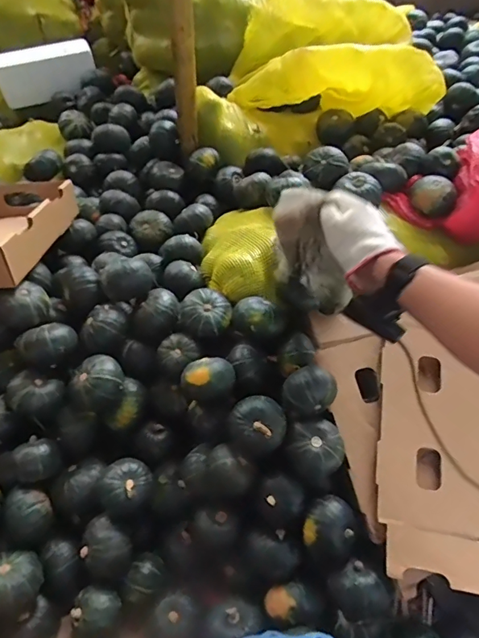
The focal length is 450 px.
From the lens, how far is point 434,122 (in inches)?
45.75

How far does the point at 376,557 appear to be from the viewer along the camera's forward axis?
0.614 metres

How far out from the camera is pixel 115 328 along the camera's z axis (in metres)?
0.709

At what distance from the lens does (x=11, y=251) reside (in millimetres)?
671

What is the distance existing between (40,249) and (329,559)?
0.644m

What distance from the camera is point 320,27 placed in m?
1.273

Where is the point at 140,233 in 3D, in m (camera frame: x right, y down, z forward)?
(-0.206, -0.179, 0.946)

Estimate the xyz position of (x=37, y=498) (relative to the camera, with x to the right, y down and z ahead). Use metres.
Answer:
(-0.294, 0.261, 0.661)

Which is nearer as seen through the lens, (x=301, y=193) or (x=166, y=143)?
(x=301, y=193)

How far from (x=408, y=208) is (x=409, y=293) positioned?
478 mm

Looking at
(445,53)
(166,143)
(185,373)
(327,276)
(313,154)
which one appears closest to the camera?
(327,276)

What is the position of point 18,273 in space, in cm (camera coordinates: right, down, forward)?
(-33.2, -6.9, 68.1)

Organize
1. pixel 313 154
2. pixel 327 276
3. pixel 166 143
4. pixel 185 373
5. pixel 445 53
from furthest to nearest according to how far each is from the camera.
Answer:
pixel 445 53
pixel 166 143
pixel 313 154
pixel 185 373
pixel 327 276

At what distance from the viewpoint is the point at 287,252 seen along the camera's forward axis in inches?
24.54

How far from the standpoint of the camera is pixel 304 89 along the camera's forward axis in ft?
3.586

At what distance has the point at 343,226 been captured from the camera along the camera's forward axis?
1.763 feet

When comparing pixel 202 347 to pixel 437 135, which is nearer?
pixel 202 347

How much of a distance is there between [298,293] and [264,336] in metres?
0.098

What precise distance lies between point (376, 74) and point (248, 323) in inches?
27.85

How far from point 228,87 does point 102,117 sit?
353 millimetres

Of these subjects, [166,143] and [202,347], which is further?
[166,143]

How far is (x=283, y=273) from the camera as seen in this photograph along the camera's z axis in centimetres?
70.8

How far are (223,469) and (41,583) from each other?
0.301m
